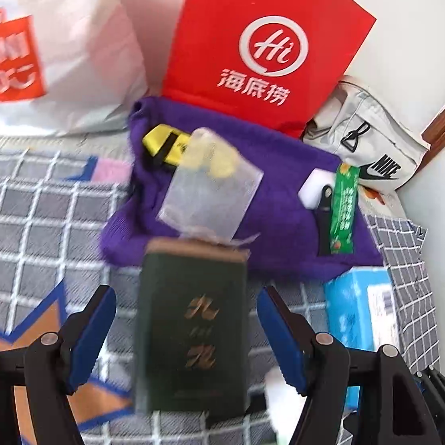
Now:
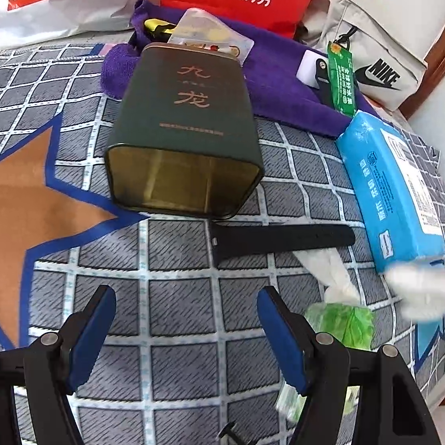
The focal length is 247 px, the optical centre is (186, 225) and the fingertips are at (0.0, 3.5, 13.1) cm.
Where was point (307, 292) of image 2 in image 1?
[270, 432]
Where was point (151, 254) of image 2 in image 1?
[161, 426]
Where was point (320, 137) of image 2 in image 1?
[310, 281]
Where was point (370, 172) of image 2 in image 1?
[346, 330]
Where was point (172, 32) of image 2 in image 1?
[177, 165]
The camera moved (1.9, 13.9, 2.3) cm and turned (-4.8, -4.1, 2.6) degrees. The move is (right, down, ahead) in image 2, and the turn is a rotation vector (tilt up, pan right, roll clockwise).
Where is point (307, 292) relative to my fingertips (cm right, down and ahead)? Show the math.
Match in image 1: (270, 432)
Lens distortion: too large to triangulate
Estimated depth ≈ 15.6 cm
Right of the camera ≈ 8.6 cm
Down from the camera ≈ 4.7 cm
Offset = (right, down, depth) - fingertips = (8.6, 4.7, 15.6) - (0.0, 3.5, 13.1) = (8.6, 1.2, 2.5) cm
If I closed now, would that point be between the fingertips? no
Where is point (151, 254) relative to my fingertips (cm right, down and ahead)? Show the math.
Match in image 1: (161, 426)
Lens distortion: too large to triangulate
Estimated depth ≈ 14.8 cm
Right of the camera = (x - centre x) × depth / focal length = (151 - 186) × 14.8 / 247 = -2.1 cm
Down from the camera = (y - centre y) × depth / focal length = (254 - 225) × 14.8 / 247 = 1.7 cm
Offset = (right, down, depth) - fingertips = (-2.1, 1.7, 14.8) - (0.0, 3.5, 13.1) = (-2.1, -1.8, 1.7) cm
If I closed now, would that point be between the fingertips? no
